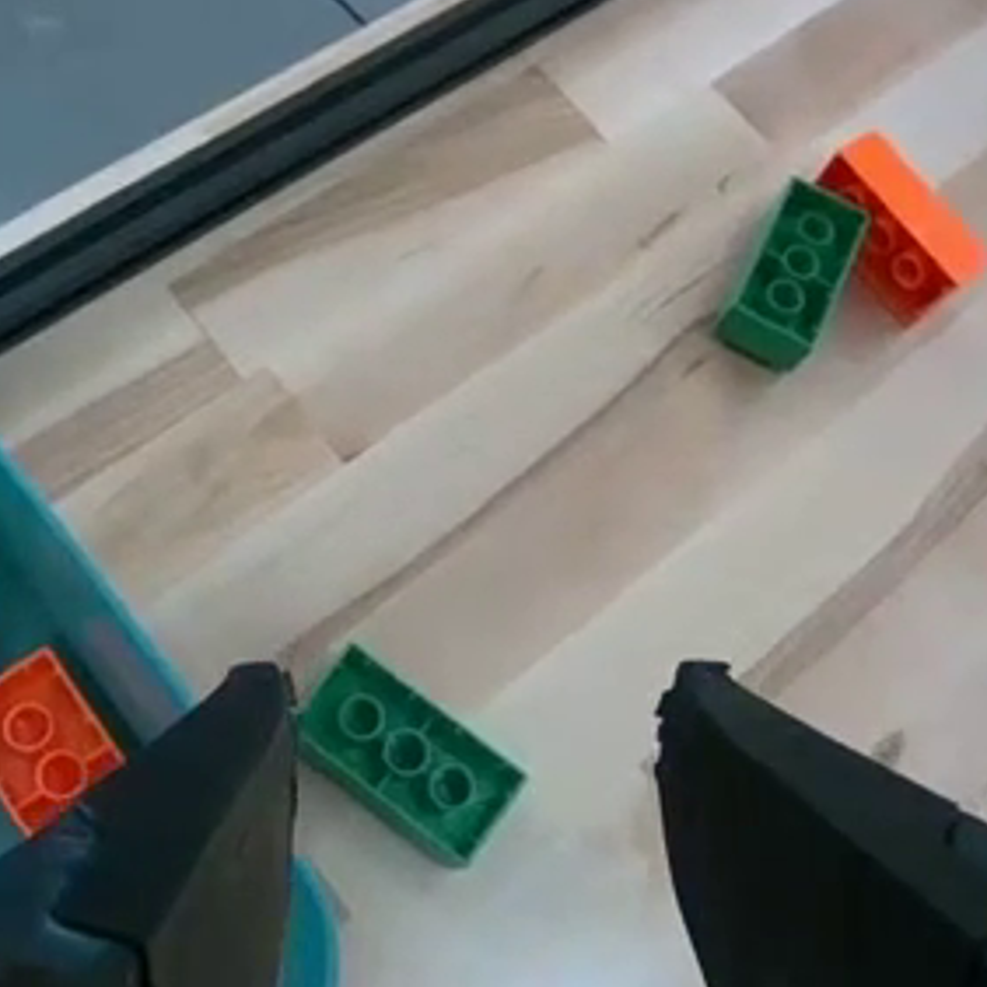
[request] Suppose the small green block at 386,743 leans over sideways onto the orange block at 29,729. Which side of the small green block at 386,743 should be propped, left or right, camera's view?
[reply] left
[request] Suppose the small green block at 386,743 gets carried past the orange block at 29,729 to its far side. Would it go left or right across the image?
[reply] left
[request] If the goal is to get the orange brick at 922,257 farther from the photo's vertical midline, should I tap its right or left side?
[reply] left
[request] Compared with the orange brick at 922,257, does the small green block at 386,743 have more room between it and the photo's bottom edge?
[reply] no
